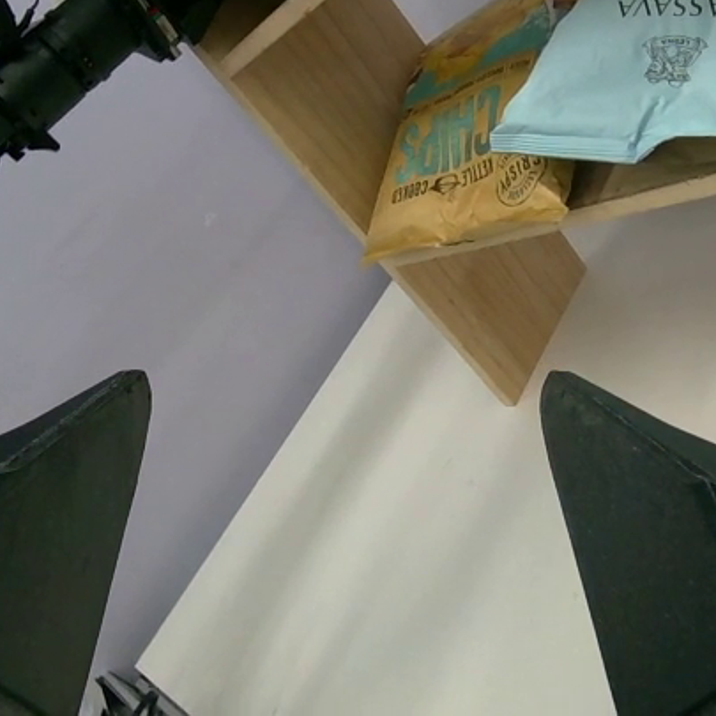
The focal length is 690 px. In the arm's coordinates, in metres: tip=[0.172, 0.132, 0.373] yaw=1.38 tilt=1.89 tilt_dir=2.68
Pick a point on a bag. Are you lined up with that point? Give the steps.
Bag: at (693, 36)
Where the gripper would land if lowered straight down: below the image
Error right in the image ≈ 0.172 m
Error up in the image ≈ 0.260 m
Image right, in the arm's axes = (cos(yaw), sin(yaw)) = (cos(1.38), sin(1.38)) = (0.190, 0.982)
Image up, in the arm's axes = (-sin(yaw), cos(yaw)) = (-0.982, 0.190)
Move = error right × image right + error up × image up = 0.172 × (0.190, 0.982) + 0.260 × (-0.982, 0.190) = (-0.223, 0.218) m
New position = tip + move = (0.172, 0.132) + (-0.223, 0.218) = (-0.051, 0.350) m
Distance to move = √((-0.223)² + 0.218²) = 0.312 m
Lined up (within 0.02 m)? 0.312 ≥ 0.02, so no
